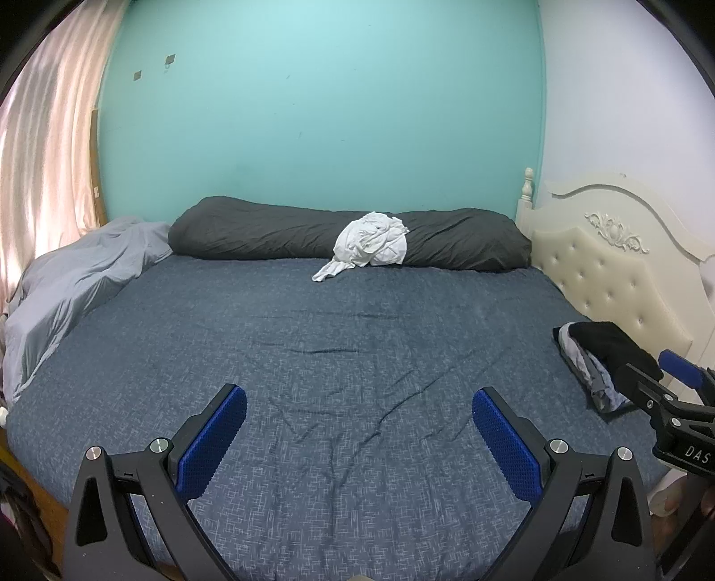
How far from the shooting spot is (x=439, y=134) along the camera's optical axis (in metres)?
1.126

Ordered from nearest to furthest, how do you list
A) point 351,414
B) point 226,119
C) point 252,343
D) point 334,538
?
point 334,538
point 351,414
point 252,343
point 226,119

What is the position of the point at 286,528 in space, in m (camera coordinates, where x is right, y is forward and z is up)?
(-0.107, 0.297, -0.337)

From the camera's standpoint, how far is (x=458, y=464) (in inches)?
16.40

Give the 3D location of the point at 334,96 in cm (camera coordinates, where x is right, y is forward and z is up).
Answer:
(-11.1, 104.4, 99.1)

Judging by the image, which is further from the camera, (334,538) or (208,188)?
(208,188)

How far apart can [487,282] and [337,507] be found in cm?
104.3

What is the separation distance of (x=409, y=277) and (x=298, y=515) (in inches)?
36.95

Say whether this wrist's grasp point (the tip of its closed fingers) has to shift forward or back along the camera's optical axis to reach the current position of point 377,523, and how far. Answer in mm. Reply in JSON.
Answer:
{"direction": "forward", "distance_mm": 190}

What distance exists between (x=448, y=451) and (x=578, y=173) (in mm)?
1287

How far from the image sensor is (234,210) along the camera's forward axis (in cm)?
114.5

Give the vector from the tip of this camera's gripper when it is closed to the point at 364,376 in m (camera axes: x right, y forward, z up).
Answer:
(0.015, 0.493, -0.137)

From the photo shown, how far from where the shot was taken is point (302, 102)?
104.8 cm

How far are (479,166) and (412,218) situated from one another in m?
0.469

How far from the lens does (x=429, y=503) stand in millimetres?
350

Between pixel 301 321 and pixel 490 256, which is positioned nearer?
pixel 301 321

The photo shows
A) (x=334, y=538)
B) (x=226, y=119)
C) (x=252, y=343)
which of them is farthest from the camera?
(x=226, y=119)

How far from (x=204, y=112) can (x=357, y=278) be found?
3.479 ft

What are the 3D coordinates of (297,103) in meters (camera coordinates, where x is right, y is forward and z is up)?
(-0.290, 1.047, 0.957)

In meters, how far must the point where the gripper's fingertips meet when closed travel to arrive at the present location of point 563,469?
0.100

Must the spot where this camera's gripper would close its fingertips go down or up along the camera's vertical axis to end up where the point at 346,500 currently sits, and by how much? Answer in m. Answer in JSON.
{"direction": "down", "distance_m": 0.280}

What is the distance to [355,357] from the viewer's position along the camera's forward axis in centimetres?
68.4

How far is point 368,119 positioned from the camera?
3.629 ft

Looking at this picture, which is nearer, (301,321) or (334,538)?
(334,538)

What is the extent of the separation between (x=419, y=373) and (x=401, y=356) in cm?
7.4

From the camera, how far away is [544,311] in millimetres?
914

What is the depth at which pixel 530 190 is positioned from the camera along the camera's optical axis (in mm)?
1190
